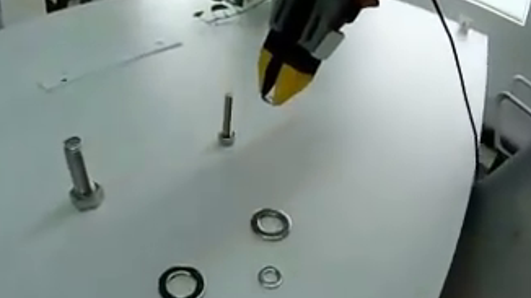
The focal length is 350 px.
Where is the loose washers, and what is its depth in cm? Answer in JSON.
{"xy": [183, 285], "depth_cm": 24.5}
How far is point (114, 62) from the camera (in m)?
0.572
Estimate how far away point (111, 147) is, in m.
0.374
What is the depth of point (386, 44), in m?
0.773
